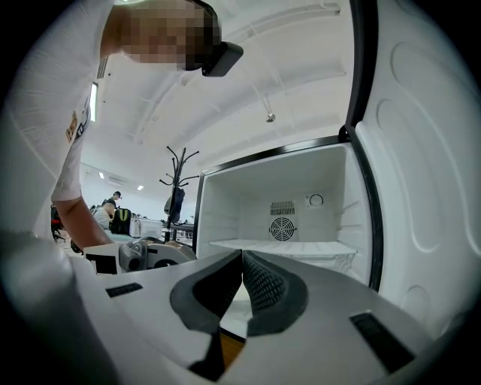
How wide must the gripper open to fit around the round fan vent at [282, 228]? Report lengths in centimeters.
8.3
